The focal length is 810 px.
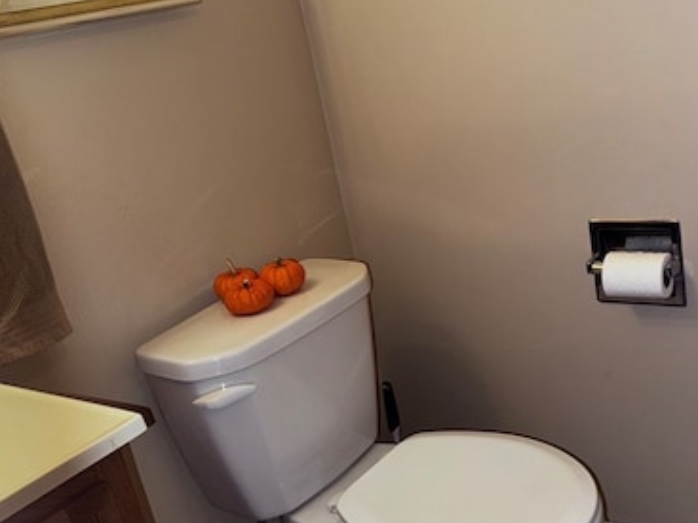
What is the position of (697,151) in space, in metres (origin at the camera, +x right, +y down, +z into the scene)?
(0.59, -0.19, 1.35)

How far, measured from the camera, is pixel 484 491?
1327mm

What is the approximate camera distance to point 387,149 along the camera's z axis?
173 cm

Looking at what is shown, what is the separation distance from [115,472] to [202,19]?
0.93 m

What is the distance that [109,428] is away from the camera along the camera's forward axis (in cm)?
89

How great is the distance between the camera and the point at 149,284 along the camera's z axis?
1471 mm

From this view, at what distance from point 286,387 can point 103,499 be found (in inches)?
20.6

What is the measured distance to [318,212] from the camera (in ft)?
5.90

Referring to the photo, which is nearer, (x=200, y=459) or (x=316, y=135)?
(x=200, y=459)

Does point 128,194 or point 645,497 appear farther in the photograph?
point 645,497

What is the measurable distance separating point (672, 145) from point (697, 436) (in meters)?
0.58

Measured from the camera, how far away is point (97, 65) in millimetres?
1378

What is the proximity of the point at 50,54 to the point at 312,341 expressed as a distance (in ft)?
2.11

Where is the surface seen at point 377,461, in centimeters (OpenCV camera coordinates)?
(6, 39, 155)

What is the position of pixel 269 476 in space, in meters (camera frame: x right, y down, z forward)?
(-0.14, 0.38, 1.41)

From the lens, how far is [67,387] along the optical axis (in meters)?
1.36

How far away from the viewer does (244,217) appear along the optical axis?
1.63 m

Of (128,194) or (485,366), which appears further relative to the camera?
(485,366)

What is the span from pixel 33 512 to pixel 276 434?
592 millimetres

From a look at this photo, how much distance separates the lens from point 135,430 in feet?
2.97

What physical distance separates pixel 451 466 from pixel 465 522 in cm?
15
